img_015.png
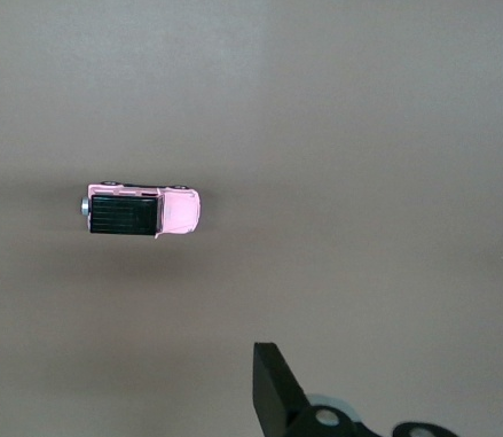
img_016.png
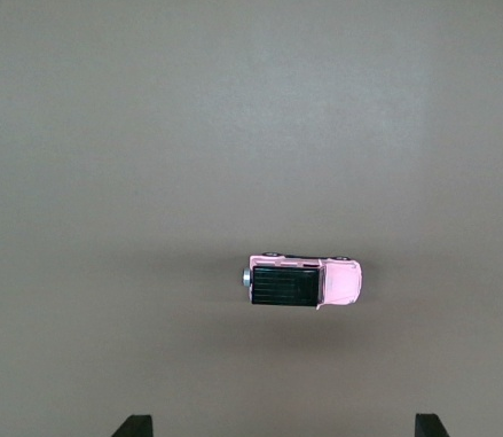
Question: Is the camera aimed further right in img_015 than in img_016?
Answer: yes

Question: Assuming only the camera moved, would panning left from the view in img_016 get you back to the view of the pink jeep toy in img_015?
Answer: no

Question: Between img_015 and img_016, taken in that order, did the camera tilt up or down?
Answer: up

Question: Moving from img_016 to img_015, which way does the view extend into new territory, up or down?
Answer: down

